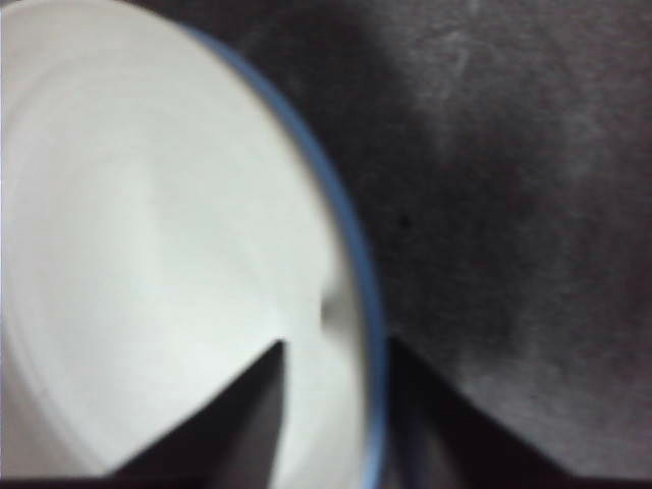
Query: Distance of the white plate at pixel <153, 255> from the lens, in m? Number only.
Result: 0.177
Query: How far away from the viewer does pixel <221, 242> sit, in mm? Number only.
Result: 160
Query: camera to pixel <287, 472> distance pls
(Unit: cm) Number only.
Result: 15.3
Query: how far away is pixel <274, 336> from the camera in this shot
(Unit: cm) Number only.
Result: 15.3
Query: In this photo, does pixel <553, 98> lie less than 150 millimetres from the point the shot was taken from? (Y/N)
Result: Y.
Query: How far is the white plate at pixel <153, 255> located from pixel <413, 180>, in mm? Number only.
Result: 105
